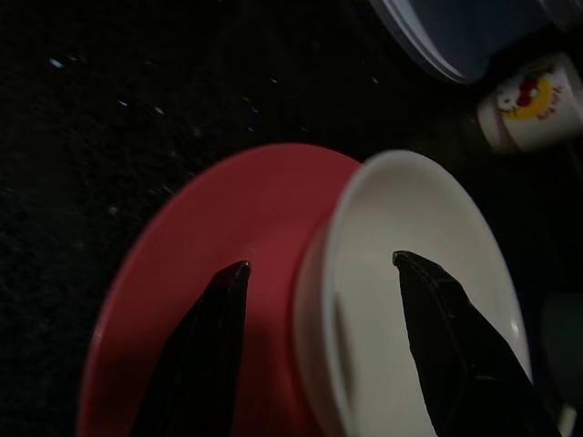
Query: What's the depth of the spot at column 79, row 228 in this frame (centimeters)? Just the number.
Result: 12.3
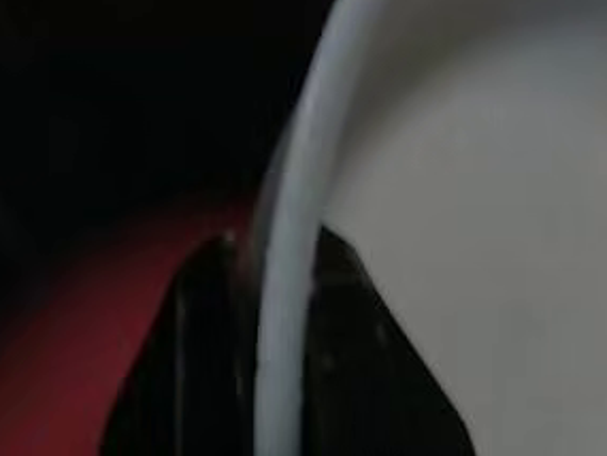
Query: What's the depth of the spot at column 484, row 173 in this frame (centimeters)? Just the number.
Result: 13.2
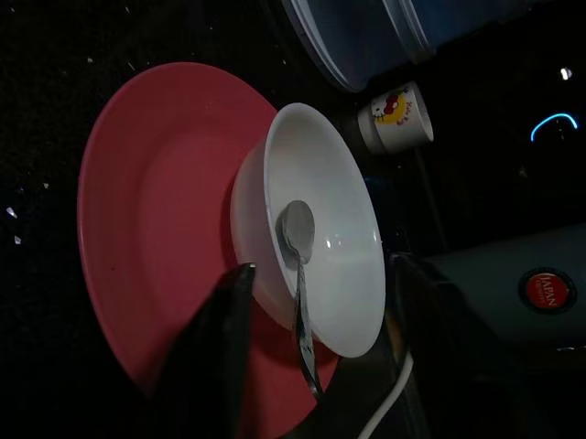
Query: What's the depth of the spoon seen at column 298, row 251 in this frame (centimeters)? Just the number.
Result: 23.9
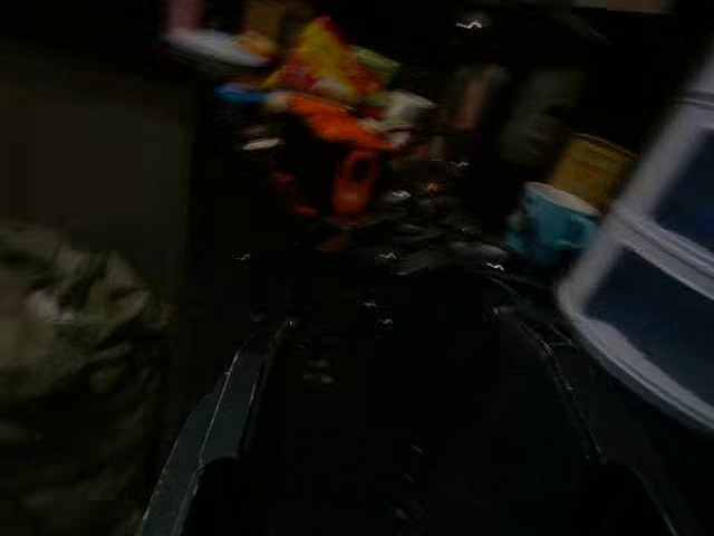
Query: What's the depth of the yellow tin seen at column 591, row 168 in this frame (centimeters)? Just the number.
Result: 57.0
